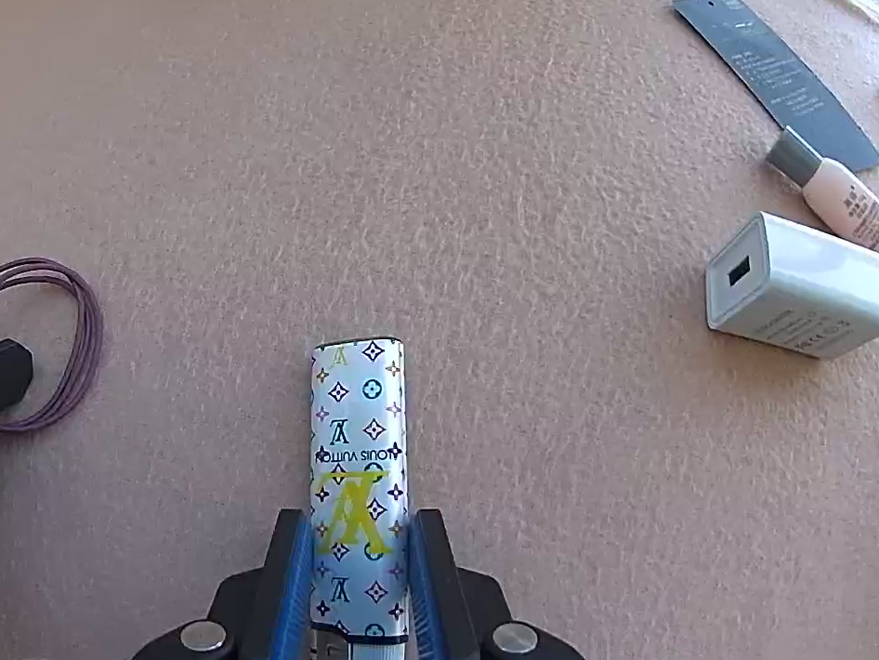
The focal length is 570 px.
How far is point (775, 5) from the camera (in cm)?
16.9
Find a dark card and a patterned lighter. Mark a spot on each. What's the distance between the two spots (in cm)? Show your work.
Dark card: pixel (754, 51), depth: about 16.1 cm
Patterned lighter: pixel (357, 425), depth: about 12.2 cm
Offset across the image: about 21.4 cm
Depth offset = 16.1 - 12.2 = 3.9 cm
Distance = sqrt(offset across the image^2 + depth offset^2) = sqrt(21.4^2 + 3.9^2) = 21.8 cm
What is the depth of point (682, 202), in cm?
14.7
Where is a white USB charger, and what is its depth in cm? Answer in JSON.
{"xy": [806, 291], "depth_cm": 10.4}
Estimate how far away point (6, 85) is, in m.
0.185
